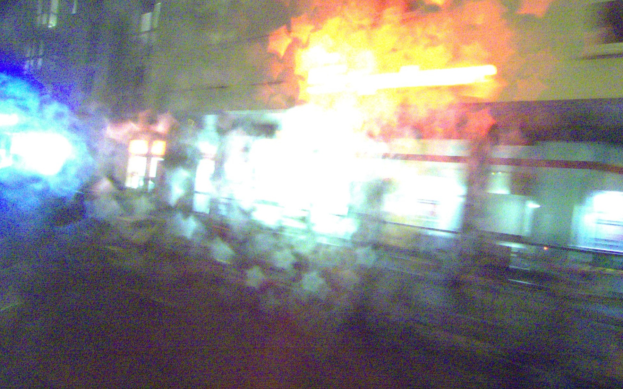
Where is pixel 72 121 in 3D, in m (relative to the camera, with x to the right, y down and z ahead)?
(-13.30, -3.90, 18.97)

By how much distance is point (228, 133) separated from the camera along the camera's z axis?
37.4 feet

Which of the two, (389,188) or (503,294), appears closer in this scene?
(503,294)

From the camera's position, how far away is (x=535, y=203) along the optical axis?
23.1 feet

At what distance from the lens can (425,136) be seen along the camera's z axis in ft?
27.0

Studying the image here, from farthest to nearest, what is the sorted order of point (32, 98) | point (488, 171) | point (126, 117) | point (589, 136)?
1. point (32, 98)
2. point (126, 117)
3. point (488, 171)
4. point (589, 136)

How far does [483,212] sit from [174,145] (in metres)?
13.1

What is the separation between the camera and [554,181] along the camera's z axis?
7.08 meters

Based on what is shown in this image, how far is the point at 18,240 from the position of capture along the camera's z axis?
653cm

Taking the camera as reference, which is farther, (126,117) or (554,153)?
(126,117)

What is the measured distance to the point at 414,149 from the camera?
28.3 ft

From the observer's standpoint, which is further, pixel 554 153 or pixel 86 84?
pixel 86 84

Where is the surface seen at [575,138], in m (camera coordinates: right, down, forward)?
(5.16, -1.06, 6.77)

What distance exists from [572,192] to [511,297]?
7.84 feet

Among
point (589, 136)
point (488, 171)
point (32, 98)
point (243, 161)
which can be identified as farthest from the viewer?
point (32, 98)

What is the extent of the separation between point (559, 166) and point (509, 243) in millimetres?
1756

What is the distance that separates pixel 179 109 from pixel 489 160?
27.6 feet

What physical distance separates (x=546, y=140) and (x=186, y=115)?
9.22 meters

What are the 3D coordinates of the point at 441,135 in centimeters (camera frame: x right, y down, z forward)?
(302, -132, 802)

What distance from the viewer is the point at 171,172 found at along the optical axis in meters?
15.6

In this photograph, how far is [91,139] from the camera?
17.8 m

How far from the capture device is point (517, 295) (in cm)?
610

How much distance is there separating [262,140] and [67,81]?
1788cm
